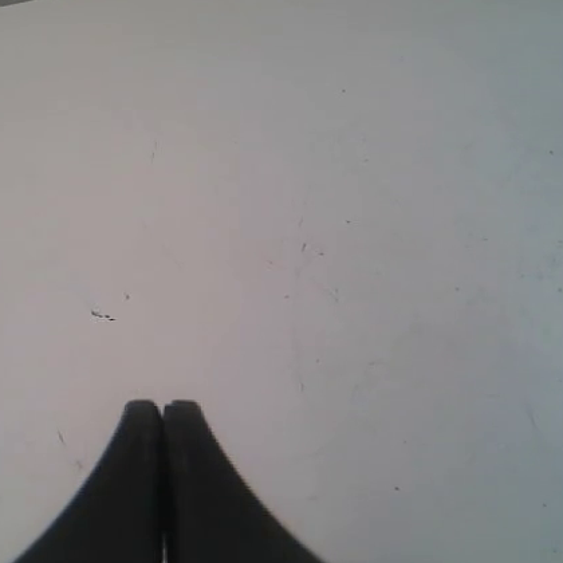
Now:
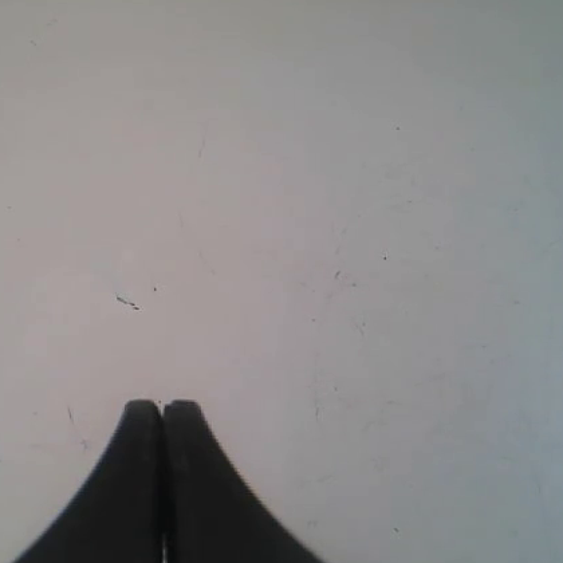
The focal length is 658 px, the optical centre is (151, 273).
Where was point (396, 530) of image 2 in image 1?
[394, 489]
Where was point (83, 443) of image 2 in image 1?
[77, 462]
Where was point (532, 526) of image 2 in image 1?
[529, 460]
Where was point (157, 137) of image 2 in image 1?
[109, 146]
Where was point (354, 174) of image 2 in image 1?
[307, 145]
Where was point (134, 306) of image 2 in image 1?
[109, 317]
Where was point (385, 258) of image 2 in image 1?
[348, 222]
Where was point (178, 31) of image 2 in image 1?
[116, 38]
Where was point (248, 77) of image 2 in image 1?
[190, 69]
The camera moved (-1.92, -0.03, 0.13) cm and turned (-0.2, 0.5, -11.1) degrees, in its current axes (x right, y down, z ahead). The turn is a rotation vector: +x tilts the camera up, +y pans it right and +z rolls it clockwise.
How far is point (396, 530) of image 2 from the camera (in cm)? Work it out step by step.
In image 1: (394, 489)
Lens distortion: small
With the camera's turn undone = (394, 489) rotated by (0.2, -0.5, 11.1) degrees = (342, 528)
Parallax in x = 342 - 396 = -54 px
Pixels from centre = 342 - 151 = 191 px
Depth = (focal length * move right - pixels from centre * move ahead) / parallax = (658 * (-1.92) - 191 * 0.13) / (-54) = (-1263.36 - 24.83) / (-54) = -1288.19 / (-54) = 23.9 cm
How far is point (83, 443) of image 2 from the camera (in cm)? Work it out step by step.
In image 1: (77, 462)
Lens distortion: small
With the camera's turn undone = (77, 462) rotated by (0.2, -0.5, 11.1) degrees = (36, 441)
Parallax in x = 36 - 83 = -47 px
Pixels from centre = 36 - 151 = -115 px
Depth = (focal length * move right - pixels from centre * move ahead) / parallax = (658 * (-1.92) - (-115) * 0.13) / (-47) = (-1263.36 - (-14.95)) / (-47) = -1248.41 / (-47) = 26.6 cm
